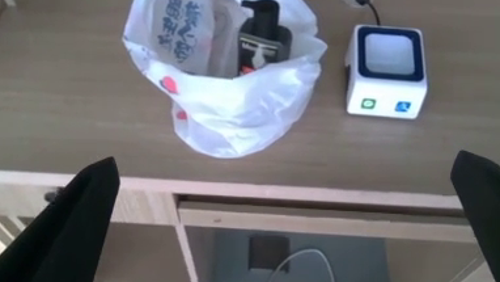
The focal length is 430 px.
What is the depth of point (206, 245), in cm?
100.0
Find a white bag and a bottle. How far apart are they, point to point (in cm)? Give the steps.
White bag: at (236, 112), depth ≈ 49.6 cm
Bottle: at (265, 37), depth ≈ 52.2 cm
Gap in the image plane ≈ 10.1 cm
Depth gap = 52.2 - 49.6 = 2.6 cm
Straight-line distance = √(gap in the image plane² + depth gap²) = √(10.1² + 2.6²) = 10.4 cm
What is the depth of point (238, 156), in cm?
54.9
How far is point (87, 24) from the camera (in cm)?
69.6
